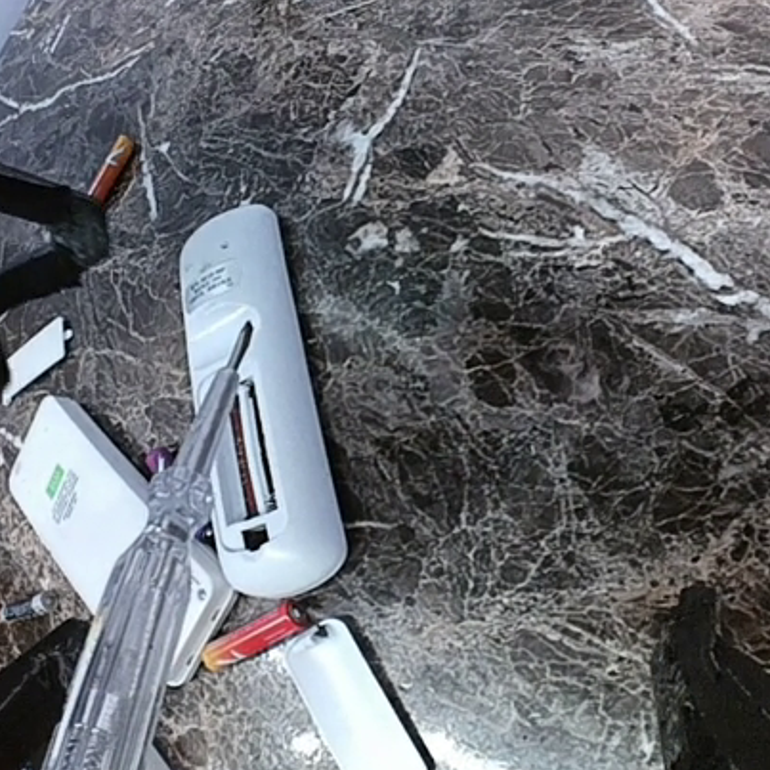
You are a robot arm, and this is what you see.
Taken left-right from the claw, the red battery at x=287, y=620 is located 3 cm left.
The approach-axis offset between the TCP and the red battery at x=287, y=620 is 7 cm.
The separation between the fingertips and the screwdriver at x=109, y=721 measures 4 cm.
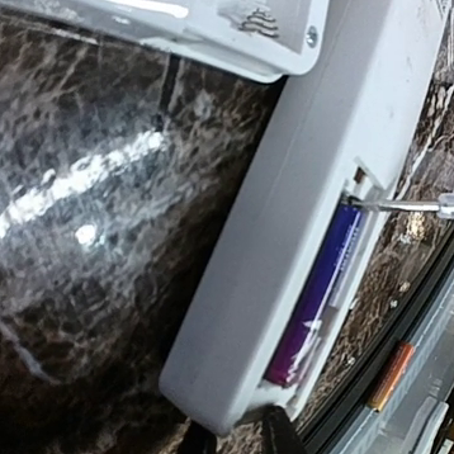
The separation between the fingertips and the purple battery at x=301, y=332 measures 3 cm.
